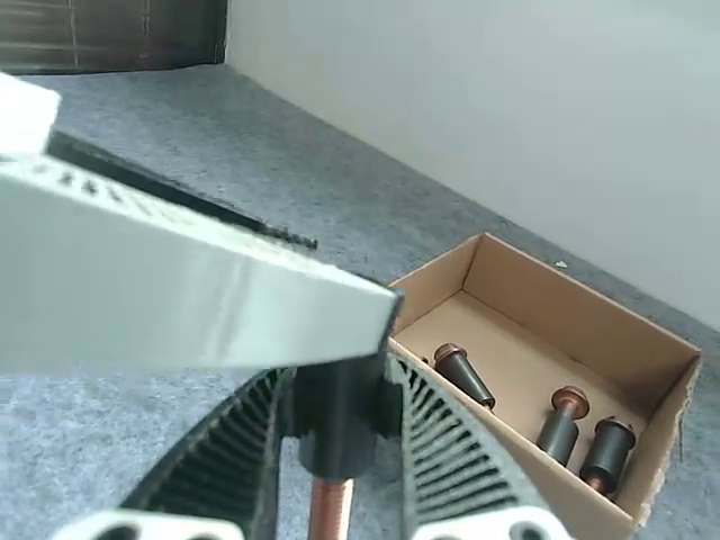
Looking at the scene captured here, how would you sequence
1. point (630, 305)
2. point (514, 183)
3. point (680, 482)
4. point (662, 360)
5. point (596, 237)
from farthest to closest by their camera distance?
point (514, 183)
point (596, 237)
point (630, 305)
point (662, 360)
point (680, 482)

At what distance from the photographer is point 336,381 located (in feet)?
0.359

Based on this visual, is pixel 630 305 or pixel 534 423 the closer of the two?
pixel 534 423

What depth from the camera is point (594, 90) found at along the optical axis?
42.2 cm

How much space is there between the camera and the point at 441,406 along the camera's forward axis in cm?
10.3

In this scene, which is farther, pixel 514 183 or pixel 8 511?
pixel 514 183

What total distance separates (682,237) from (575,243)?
8.7 centimetres

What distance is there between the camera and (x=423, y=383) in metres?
0.111

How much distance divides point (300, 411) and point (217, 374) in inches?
6.85

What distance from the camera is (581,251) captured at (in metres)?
0.473

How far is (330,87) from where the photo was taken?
62.0 cm

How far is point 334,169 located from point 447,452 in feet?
1.506

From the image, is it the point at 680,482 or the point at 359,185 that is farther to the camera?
the point at 359,185

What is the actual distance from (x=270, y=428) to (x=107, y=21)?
0.680 m

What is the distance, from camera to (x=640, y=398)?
323 mm

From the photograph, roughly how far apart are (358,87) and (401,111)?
0.225 feet

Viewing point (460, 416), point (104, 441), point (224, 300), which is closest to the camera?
point (224, 300)

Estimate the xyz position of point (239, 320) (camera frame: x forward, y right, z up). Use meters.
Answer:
(0.076, -0.020, -0.007)

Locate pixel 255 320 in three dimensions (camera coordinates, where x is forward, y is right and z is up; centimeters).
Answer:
(7.8, -1.8, -0.8)

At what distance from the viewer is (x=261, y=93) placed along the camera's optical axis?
0.673 m

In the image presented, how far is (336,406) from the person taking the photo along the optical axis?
11.1 centimetres

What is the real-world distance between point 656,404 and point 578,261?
17.6 centimetres

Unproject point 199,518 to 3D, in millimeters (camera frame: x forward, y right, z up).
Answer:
(74, -25, -36)
